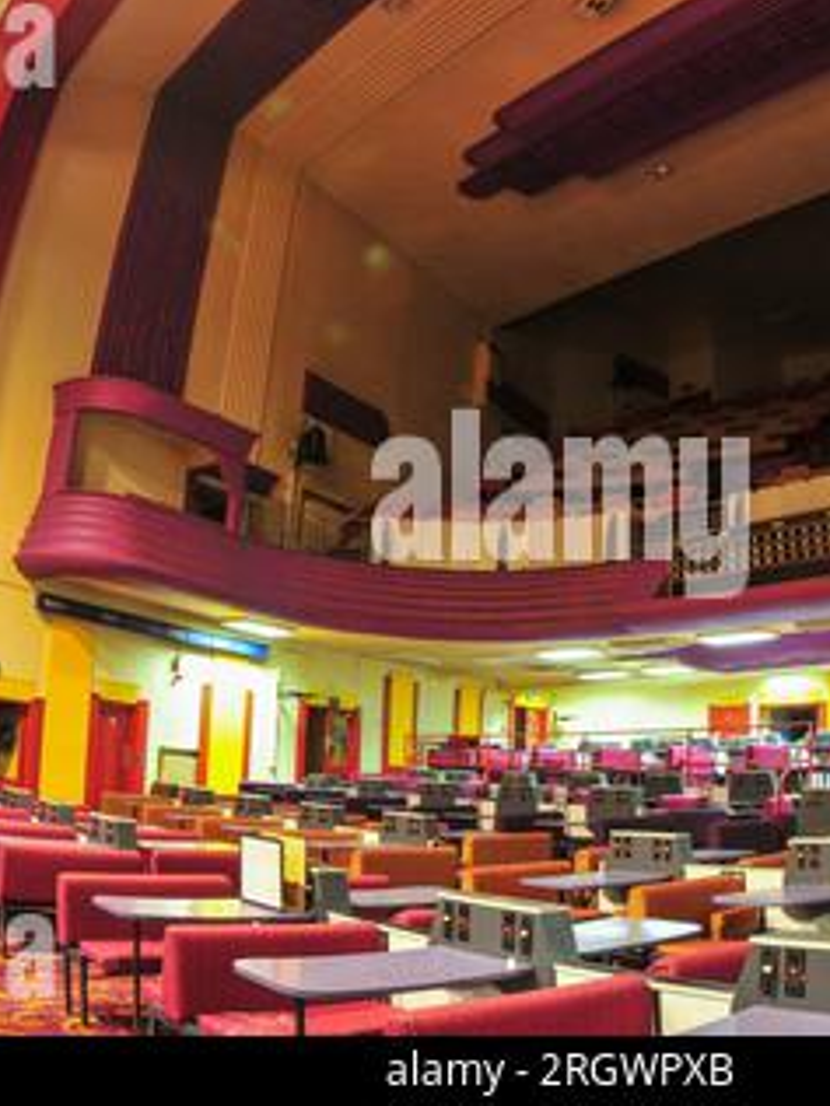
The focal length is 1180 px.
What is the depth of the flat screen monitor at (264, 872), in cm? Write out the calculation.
Edge pixels: (261, 836), (261, 907)
Physical size ≈ 26.6 cm
Size in pixels = 907 - 836 = 71 px
Distance = focal length × physical size / size in pixels = 1180 × 26.6 / 71 = 442.1 cm
